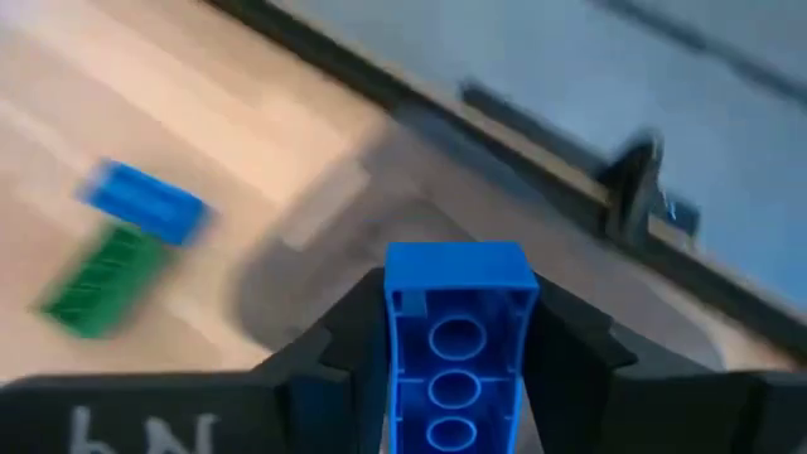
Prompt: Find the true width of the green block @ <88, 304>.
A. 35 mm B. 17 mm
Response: A.

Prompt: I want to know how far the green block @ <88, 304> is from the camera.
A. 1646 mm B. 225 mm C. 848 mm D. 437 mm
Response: B.

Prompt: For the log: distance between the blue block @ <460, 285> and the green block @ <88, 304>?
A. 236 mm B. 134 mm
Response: A.

